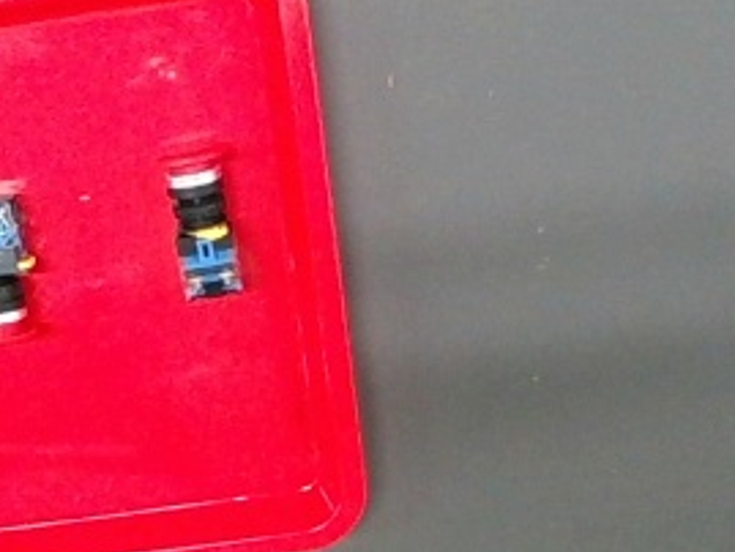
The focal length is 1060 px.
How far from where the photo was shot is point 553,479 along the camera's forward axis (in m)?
0.636

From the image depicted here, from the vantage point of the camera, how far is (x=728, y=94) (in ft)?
1.921

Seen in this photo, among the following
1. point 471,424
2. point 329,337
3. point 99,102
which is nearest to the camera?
point 99,102

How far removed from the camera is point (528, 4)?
560 mm

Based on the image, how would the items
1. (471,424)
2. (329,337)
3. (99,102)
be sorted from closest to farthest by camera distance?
(99,102), (329,337), (471,424)

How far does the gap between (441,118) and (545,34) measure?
68 mm

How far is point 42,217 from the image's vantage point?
21.87 inches

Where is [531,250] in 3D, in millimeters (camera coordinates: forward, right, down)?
(597, 88, -14)

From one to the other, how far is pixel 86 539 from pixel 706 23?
1.453 ft

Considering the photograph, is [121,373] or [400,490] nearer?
[121,373]

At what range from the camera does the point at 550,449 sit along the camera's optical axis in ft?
2.070

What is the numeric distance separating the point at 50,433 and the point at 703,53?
1.348ft

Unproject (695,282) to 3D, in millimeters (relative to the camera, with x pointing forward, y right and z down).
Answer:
(613, 179, 4)

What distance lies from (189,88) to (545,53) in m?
0.186

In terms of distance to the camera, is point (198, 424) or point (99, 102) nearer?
point (99, 102)

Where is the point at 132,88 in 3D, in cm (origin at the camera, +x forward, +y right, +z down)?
(54.4, -12.3, -9.8)

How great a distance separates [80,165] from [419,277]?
0.194m

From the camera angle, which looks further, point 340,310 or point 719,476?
point 719,476

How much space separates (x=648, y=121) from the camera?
0.585 m

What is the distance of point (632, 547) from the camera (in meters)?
0.654

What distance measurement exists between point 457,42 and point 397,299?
142mm

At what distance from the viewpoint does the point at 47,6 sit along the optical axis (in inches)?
20.51

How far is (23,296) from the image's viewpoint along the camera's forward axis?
557 mm
